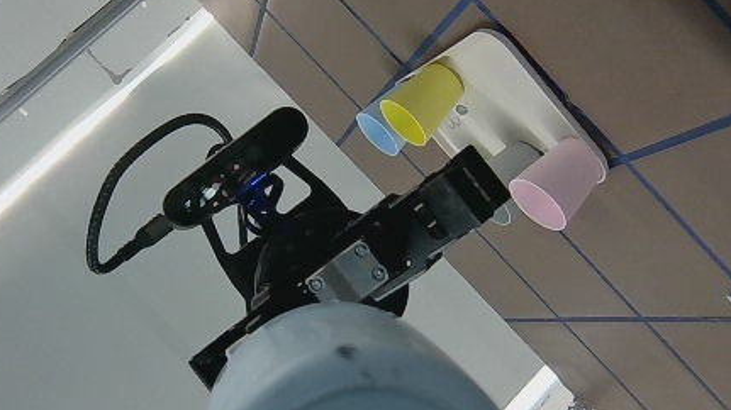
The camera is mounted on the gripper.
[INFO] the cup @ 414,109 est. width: 0.067 metres.
